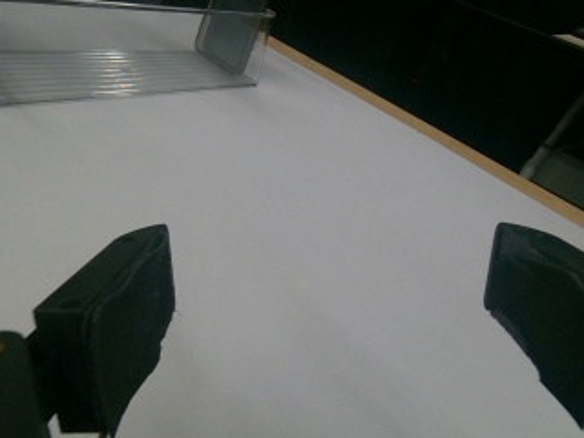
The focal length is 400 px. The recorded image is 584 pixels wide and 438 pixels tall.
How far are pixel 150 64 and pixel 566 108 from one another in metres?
1.622

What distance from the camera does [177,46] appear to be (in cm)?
35.3

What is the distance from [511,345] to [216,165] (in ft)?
0.732

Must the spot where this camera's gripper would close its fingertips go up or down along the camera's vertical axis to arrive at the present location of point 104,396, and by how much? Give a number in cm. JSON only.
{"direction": "down", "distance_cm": 2.1}

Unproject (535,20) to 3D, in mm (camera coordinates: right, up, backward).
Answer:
(851, 692, -1370)

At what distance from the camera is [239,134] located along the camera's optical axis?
1.096ft

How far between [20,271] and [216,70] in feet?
0.944

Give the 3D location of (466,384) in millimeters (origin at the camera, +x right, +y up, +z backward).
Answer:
(88, -83, -197)

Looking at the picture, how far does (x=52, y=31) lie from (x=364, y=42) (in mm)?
1396

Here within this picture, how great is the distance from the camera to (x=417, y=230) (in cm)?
29.2

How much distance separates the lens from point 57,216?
8.33 inches

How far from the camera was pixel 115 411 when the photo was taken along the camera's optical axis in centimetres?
6.8

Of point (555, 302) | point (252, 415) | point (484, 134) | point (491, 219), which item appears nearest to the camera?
point (555, 302)

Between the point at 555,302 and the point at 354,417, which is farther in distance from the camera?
the point at 354,417

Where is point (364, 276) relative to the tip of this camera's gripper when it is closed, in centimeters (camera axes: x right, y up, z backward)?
(3.4, -2.6, -12.6)

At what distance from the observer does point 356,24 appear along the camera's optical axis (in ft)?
4.801

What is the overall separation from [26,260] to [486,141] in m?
1.808

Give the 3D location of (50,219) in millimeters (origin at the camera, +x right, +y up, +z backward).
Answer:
(-128, 0, -209)

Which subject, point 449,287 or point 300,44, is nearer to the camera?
point 449,287

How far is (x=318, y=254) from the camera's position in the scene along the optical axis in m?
0.243

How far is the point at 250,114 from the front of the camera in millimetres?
371

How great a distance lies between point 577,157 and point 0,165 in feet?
6.043

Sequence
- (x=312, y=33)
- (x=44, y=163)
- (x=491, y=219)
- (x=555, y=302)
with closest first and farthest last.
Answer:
(x=555, y=302) → (x=44, y=163) → (x=491, y=219) → (x=312, y=33)

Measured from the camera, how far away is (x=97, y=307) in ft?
0.204

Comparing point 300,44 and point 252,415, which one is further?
point 300,44

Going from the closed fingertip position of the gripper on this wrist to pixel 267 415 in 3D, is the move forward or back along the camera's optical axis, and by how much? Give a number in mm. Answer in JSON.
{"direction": "forward", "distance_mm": 47}

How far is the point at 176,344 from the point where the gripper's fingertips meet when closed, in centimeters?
9.7
